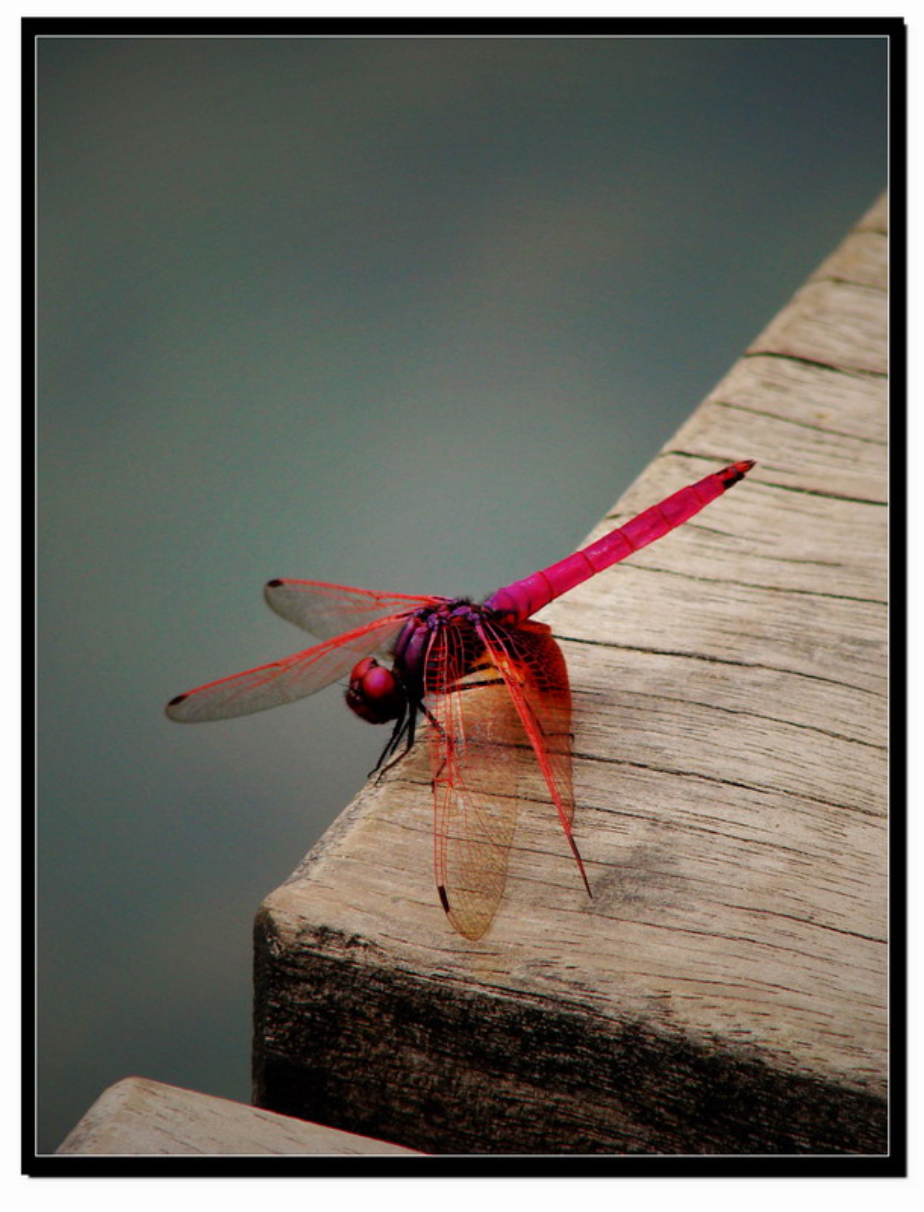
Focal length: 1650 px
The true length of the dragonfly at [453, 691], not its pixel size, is 2.4 inches.
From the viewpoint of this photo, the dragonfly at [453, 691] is 6.1 inches away.
